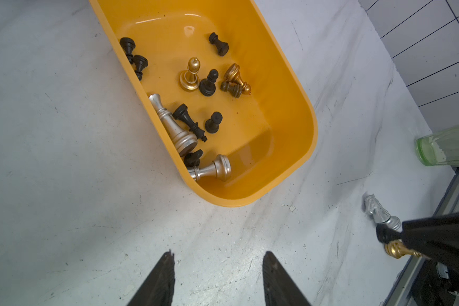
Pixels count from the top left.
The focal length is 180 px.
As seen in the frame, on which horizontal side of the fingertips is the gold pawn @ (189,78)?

left

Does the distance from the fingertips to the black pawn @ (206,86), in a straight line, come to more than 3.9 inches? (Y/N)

Y

